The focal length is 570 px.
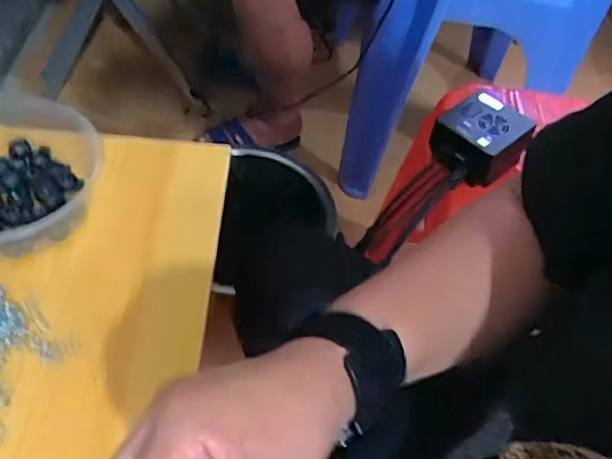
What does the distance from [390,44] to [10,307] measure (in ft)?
2.261

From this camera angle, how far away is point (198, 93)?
109.9 cm

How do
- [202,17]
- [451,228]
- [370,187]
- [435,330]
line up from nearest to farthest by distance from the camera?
[435,330] → [451,228] → [370,187] → [202,17]

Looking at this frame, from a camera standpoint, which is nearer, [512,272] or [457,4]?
[512,272]

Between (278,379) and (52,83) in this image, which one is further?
(52,83)

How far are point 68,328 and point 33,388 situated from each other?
46mm

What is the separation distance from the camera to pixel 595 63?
147.0 centimetres

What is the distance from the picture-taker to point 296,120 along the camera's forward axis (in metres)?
1.101

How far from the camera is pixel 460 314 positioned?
1.000ft

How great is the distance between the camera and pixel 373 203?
107.6 centimetres

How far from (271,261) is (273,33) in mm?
332

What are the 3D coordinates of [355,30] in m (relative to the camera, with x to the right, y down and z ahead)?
(0.100, -0.398, 1.140)

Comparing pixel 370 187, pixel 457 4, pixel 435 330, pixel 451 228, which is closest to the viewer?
pixel 435 330

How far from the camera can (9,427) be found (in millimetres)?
356

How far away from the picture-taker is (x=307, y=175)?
994mm

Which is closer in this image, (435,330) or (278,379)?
(278,379)

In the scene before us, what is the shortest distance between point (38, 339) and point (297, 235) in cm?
54.4

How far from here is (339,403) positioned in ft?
0.833

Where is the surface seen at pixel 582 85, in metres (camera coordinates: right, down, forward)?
(0.736, -0.384, 1.517)

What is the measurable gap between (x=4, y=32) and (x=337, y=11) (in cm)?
61.9

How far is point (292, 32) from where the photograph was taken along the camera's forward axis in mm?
799

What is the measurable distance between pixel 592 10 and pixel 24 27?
3.419ft

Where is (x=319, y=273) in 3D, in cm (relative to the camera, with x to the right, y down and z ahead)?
(2.0, 6.8, 88.5)
